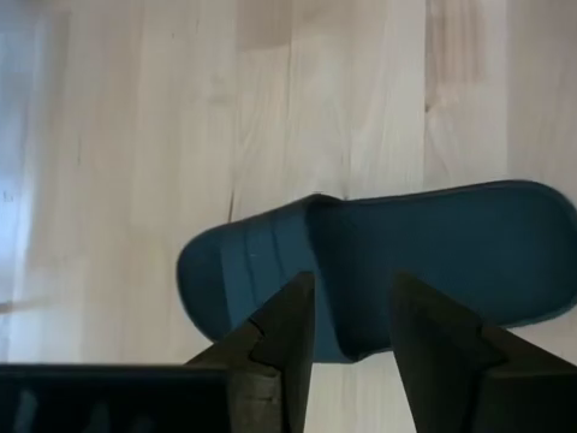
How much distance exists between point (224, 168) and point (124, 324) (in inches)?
5.55

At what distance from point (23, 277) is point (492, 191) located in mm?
373

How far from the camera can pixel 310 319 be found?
0.086 meters

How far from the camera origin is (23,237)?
0.350 meters

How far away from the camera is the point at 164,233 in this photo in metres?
0.292

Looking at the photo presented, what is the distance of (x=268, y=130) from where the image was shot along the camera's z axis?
26.7 centimetres

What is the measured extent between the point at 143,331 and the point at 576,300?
0.275 metres

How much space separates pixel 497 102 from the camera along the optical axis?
21.3 cm

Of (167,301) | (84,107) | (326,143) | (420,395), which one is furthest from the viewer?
(84,107)

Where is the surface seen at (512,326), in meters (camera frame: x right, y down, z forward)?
(0.118, 0.058, 0.198)

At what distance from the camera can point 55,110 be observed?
0.350 meters

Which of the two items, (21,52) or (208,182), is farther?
(21,52)

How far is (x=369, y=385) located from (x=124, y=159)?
0.245 meters

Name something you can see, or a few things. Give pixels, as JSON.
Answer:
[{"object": "slide", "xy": [422, 271]}]

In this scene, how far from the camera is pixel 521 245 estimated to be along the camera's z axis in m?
0.197

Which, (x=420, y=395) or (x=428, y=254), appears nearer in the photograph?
(x=420, y=395)

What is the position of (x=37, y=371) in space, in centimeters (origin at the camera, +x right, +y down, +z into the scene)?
(-2.3, 1.4, 3.6)

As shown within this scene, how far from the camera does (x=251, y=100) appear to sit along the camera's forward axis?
274 millimetres
